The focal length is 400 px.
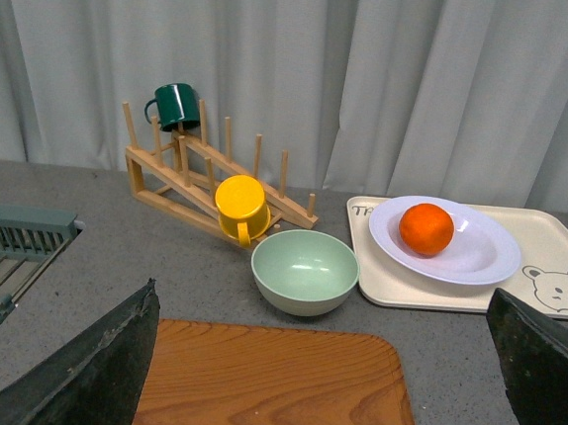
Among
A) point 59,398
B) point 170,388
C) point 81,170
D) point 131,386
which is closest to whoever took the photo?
point 59,398

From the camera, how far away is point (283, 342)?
17.42 inches

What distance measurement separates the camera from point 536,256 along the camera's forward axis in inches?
24.90

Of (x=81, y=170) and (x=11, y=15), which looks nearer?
(x=11, y=15)

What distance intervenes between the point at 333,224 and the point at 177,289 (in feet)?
0.951

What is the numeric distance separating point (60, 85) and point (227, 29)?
12.81 inches

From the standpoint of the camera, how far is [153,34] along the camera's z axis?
2.204 ft

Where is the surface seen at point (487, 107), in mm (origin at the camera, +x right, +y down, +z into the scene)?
(346, -179, 674)

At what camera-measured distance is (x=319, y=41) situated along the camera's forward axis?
2.099 feet

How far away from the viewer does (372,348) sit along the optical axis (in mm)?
442

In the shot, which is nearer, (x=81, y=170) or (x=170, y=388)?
(x=170, y=388)

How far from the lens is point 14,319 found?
46.1cm

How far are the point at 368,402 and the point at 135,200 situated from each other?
1.746ft

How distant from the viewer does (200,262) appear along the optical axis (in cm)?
57.2

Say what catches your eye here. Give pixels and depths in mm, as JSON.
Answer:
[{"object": "wooden board", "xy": [263, 390], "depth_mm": 387}, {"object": "orange", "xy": [427, 230], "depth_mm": 566}, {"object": "plate", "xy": [482, 256], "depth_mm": 616}]

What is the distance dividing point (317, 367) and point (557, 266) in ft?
1.467

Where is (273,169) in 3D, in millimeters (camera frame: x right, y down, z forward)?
(-20, -82, 768)

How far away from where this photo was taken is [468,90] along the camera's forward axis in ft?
2.142
